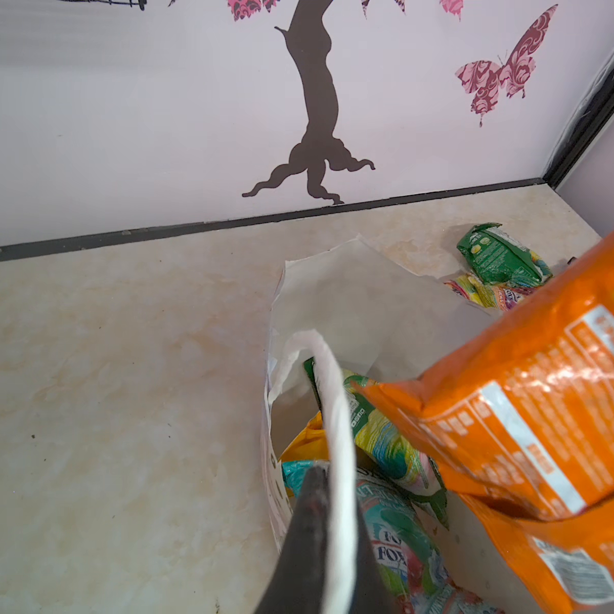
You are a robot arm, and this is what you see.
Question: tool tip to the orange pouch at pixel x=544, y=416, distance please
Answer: 6.0 centimetres

